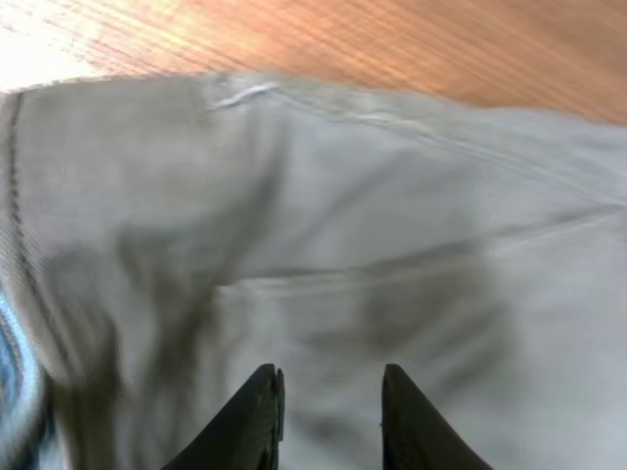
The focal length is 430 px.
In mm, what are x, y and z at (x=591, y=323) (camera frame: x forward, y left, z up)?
(164, -112, -36)

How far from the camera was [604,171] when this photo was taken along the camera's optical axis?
16.3cm

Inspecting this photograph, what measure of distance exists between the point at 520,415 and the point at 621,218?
8.9 centimetres

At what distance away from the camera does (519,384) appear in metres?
0.158

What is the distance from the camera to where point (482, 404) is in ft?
0.506

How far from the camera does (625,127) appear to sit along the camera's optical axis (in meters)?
0.164

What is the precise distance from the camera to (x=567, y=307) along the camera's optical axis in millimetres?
162

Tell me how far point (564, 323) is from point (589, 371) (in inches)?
0.95

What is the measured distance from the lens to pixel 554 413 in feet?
0.529

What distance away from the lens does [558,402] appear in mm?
162

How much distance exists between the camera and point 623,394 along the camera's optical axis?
0.552 ft

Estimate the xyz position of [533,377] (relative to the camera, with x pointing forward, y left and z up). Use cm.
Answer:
(15.9, -8.5, -5.5)

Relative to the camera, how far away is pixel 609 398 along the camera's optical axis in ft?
0.547

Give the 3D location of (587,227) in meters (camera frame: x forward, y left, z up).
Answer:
(0.162, -0.109, 0.003)
